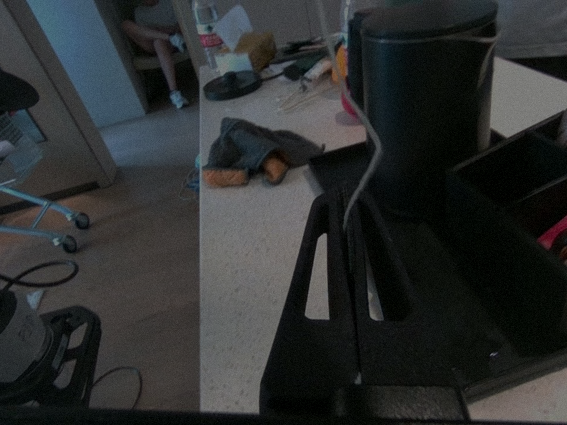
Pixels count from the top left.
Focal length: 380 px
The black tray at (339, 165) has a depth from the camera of 20.7 inches.
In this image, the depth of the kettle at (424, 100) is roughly 12.9 inches.
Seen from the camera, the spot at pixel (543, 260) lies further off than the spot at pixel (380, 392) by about 6.8 inches.
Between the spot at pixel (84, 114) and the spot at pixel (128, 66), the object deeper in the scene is the spot at pixel (128, 66).
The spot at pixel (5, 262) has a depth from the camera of 85.0 inches.
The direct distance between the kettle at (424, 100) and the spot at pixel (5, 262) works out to 97.5 inches.
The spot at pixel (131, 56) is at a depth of 148.1 inches.
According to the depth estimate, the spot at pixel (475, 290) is 12.1 inches from the camera.
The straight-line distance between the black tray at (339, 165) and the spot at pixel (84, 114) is 95.1 inches.
